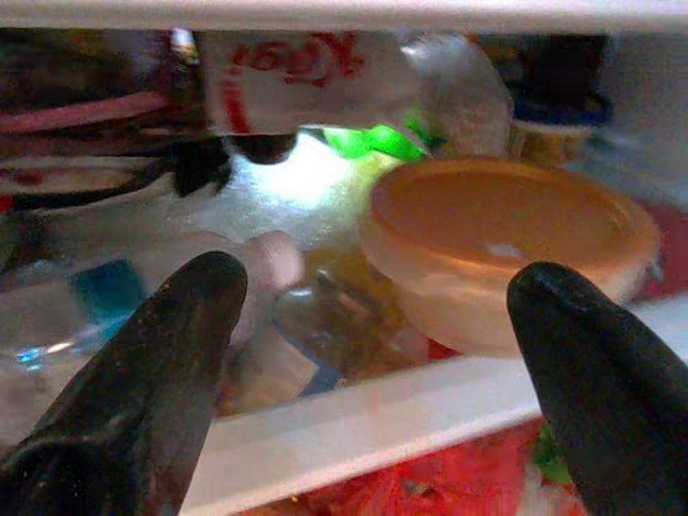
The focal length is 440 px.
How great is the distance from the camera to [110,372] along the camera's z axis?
2.36 inches

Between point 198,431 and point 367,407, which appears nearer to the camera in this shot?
point 198,431

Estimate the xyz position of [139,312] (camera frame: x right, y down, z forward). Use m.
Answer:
(-0.036, 0.010, 0.073)

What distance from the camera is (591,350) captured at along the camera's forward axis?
0.230ft

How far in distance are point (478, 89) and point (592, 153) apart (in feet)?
0.48

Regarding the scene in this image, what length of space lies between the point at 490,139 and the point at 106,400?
1.109ft

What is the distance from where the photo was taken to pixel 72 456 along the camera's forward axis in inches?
2.06

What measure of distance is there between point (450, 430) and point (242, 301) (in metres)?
0.10

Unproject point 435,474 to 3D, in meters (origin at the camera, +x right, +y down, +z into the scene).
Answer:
(0.055, 0.139, 0.275)

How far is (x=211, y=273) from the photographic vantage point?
0.285ft

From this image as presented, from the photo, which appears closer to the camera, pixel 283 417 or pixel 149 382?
pixel 149 382

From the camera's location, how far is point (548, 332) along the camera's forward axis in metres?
0.08

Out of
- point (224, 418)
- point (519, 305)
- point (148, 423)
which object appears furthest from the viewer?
point (224, 418)

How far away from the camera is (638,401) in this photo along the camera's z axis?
0.06 metres

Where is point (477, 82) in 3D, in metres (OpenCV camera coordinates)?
(0.099, -0.134, 0.334)

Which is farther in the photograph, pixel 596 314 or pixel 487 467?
pixel 487 467

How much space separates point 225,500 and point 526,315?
11.1 centimetres

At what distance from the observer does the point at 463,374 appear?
6.92 inches

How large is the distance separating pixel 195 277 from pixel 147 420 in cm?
3.2

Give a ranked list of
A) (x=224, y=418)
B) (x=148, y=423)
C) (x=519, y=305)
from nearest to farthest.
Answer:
1. (x=148, y=423)
2. (x=519, y=305)
3. (x=224, y=418)

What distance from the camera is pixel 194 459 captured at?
0.245 ft

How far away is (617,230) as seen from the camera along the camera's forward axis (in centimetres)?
19.2

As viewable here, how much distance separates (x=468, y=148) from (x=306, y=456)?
26.4 cm
